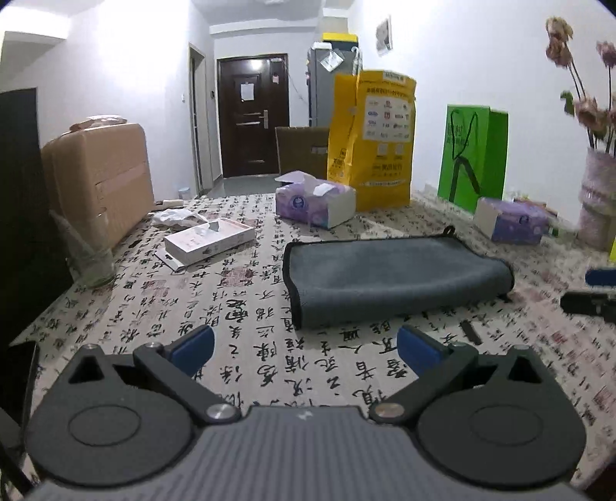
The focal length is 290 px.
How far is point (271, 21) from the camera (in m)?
3.42
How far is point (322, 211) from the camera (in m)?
0.51
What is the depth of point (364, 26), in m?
2.25
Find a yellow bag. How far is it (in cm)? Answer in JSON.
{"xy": [371, 141], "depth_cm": 53.9}
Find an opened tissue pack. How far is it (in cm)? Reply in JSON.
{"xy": [313, 202], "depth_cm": 51.4}
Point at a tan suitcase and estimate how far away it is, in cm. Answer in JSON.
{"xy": [99, 181], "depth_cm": 38.7}
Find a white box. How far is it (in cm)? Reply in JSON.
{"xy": [209, 241], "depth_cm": 43.3}
